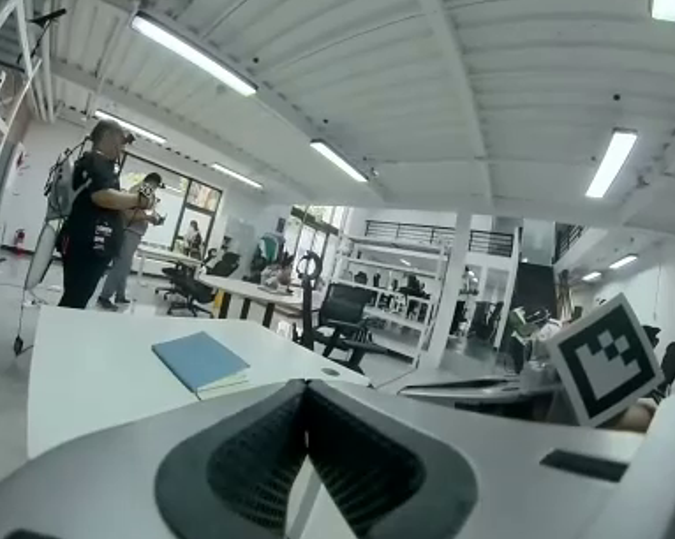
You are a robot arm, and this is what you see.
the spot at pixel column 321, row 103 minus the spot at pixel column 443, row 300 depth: -1.6 meters.
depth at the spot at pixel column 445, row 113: 2.4 meters.
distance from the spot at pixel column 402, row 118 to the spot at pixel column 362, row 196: 2.1 meters.
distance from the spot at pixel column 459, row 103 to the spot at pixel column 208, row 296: 3.6 meters.
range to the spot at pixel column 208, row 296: 3.2 meters.
